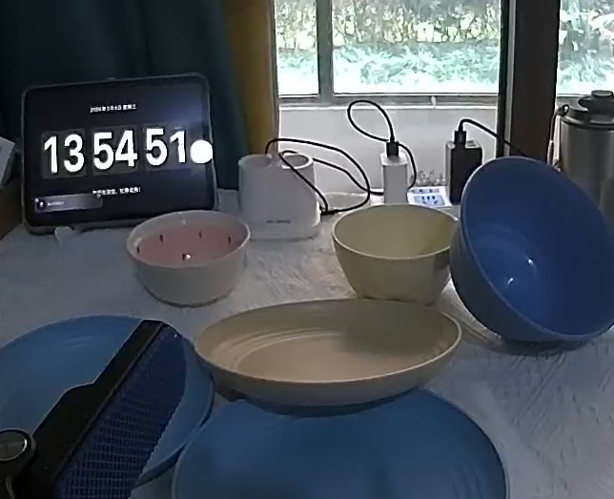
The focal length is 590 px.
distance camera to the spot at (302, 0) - 156 cm
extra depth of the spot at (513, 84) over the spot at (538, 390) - 33 cm
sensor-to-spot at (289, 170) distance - 67 cm
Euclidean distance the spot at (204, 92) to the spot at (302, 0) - 100 cm
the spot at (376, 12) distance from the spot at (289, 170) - 104 cm
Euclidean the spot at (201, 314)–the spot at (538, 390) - 30 cm
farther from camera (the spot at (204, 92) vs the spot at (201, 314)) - the spot at (204, 92)
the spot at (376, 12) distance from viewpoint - 153 cm
